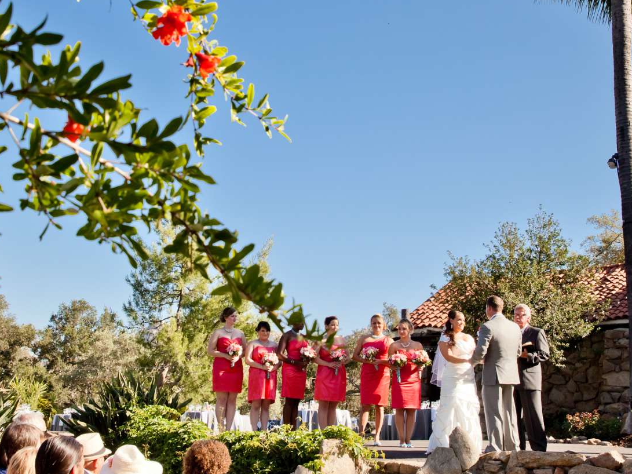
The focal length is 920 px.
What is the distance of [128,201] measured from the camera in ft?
5.34

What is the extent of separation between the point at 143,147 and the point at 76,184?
205 millimetres

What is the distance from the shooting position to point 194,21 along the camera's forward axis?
86.3 inches

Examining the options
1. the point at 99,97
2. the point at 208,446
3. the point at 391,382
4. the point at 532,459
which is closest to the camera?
the point at 99,97

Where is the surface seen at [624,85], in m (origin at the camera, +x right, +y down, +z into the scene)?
(5.54, -2.74, 16.85)

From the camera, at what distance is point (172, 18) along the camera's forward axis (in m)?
2.12

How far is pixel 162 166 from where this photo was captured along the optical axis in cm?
160

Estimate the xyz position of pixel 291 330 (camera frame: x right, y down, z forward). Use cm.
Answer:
(-4, 16, 158)

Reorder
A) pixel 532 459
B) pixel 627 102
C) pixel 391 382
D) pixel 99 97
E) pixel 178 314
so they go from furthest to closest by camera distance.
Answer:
pixel 178 314 > pixel 627 102 > pixel 391 382 > pixel 532 459 > pixel 99 97

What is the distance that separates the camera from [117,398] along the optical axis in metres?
13.5

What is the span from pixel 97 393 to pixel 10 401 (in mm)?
2483

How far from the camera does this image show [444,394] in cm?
1112

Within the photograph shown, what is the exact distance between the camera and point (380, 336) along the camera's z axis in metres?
12.4

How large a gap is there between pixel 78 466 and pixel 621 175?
1418 centimetres

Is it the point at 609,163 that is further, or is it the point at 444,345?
the point at 609,163

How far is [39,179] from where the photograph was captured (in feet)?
5.72

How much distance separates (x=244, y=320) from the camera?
1117 inches

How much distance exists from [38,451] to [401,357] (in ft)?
24.5

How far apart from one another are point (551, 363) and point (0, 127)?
2108 cm

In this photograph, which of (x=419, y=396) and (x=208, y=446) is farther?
(x=419, y=396)

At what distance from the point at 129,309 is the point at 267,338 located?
2280 cm

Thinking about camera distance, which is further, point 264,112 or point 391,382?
point 391,382

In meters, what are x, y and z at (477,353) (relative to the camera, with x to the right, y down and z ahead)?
(1.82, 1.32, 10.72)
